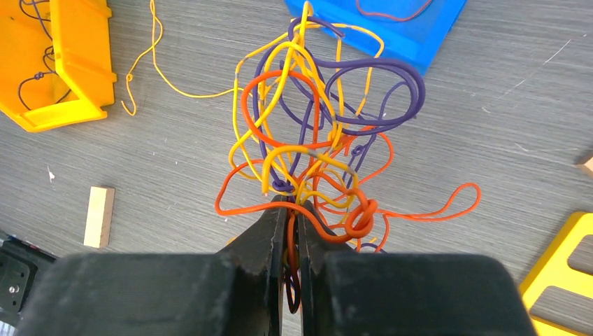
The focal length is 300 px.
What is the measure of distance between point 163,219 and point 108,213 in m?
0.077

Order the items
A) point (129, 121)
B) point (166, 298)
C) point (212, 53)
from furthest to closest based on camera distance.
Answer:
1. point (129, 121)
2. point (212, 53)
3. point (166, 298)

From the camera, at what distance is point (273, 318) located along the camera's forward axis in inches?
2.55

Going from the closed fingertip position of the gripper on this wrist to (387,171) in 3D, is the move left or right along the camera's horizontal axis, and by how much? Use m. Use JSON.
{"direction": "right", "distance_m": 0.096}

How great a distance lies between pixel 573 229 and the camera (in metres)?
0.261

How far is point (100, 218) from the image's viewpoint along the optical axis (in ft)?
1.238

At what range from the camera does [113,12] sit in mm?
402

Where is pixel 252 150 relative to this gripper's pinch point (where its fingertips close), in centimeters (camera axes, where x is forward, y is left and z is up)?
(19.9, 5.0, 3.9)

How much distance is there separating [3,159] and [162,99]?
0.274 metres

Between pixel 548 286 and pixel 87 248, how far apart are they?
1.722 ft

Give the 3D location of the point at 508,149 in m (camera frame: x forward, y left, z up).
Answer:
(0.289, -0.203, 0.019)

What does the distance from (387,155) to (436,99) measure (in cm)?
7.3

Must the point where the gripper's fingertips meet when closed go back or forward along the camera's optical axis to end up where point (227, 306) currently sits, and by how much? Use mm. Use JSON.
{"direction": "back", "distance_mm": 116}

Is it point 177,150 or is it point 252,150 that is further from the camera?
point 177,150

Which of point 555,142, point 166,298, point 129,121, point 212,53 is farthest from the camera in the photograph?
point 129,121

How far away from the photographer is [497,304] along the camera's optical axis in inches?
1.24

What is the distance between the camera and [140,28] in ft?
1.284

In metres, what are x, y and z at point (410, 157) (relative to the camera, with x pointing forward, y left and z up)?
(0.309, -0.115, 0.012)

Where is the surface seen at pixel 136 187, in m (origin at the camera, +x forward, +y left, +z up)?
(0.383, 0.206, -0.024)

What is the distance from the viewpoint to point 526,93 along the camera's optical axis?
0.287 meters

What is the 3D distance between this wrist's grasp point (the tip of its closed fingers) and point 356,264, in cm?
11.6

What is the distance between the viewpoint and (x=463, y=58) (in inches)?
11.84

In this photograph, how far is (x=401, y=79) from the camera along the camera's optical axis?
0.313m

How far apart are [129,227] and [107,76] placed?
193 millimetres

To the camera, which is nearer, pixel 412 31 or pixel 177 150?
pixel 412 31

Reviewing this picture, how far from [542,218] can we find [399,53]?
0.667 ft
